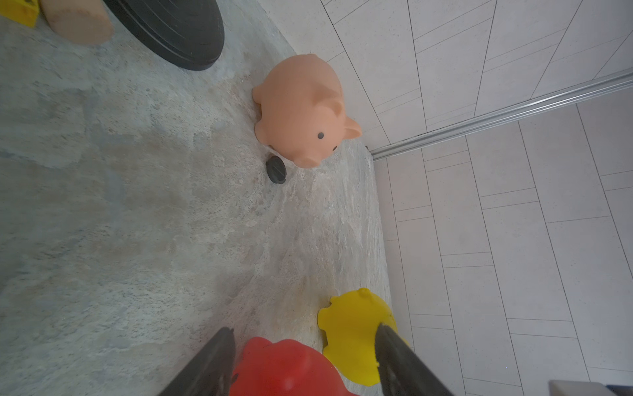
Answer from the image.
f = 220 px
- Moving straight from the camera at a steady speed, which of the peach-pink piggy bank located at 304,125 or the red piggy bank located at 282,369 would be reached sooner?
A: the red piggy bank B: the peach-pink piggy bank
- A
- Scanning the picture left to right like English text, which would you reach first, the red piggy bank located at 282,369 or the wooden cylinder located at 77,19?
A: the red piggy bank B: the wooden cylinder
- B
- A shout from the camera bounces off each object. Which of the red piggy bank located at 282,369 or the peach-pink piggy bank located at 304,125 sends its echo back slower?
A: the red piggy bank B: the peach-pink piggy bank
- B
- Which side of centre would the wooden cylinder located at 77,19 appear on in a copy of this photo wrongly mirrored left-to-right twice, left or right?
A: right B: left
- B
